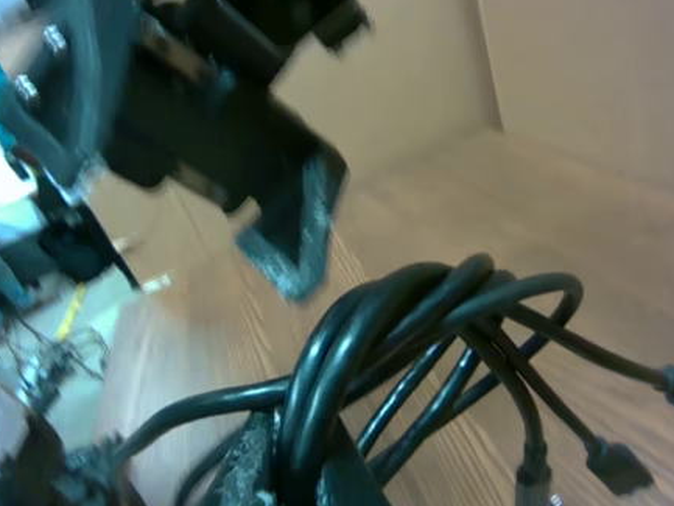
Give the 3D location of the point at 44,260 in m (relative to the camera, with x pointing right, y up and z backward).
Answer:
(-2.064, -0.056, -3.444)

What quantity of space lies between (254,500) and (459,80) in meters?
1.03

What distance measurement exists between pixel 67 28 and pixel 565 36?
2.350 ft

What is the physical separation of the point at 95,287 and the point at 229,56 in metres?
3.53

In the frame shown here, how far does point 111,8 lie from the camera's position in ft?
0.54

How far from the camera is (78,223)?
3324 millimetres

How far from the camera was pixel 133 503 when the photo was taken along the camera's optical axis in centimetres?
51.5

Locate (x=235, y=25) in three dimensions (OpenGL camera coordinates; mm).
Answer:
(-41, 91, -199)

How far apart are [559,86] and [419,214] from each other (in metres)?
0.28

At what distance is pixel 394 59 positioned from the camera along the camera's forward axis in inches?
37.01

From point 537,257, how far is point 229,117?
509mm

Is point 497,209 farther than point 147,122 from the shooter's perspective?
Yes

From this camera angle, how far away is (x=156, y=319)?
862mm

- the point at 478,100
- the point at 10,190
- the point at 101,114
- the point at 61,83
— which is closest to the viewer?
the point at 101,114

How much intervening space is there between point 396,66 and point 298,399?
0.95m

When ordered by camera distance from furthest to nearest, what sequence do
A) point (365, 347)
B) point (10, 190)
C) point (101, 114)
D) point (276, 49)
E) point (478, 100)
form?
point (10, 190)
point (478, 100)
point (276, 49)
point (101, 114)
point (365, 347)

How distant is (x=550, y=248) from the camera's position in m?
0.64

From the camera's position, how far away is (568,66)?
731 millimetres

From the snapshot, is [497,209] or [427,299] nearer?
[427,299]

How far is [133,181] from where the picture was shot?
0.722ft

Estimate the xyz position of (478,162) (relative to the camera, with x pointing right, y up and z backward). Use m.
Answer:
(0.253, 0.162, -0.919)

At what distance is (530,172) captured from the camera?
32.42 inches

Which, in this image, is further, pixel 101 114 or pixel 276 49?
pixel 276 49
